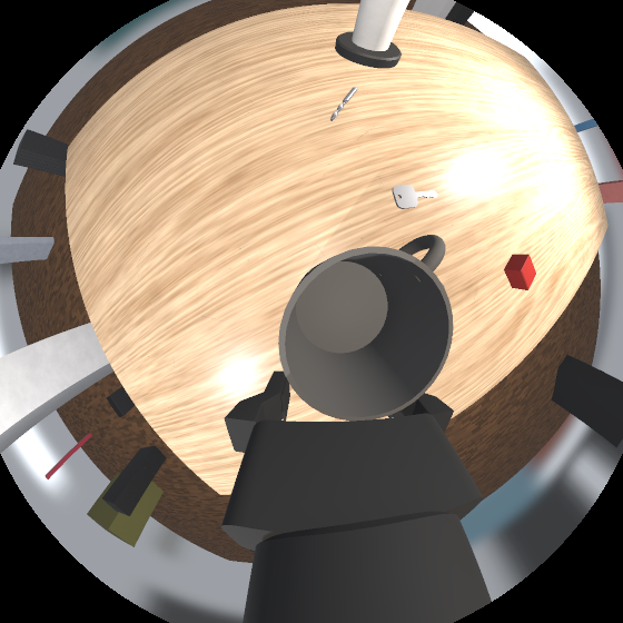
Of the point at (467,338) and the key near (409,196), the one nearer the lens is the key near (409,196).
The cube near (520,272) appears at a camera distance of 15.9 cm.
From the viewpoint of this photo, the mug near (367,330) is 19.3 cm away.
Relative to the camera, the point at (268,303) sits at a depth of 19.0 cm.
